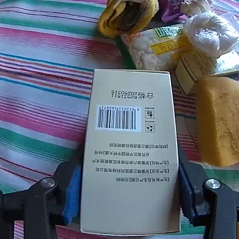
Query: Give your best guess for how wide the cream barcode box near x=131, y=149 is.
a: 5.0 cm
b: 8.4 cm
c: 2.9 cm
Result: a
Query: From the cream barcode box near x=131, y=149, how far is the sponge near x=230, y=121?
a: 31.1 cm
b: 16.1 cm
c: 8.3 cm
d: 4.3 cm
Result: c
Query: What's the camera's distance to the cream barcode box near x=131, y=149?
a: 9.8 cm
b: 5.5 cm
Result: a
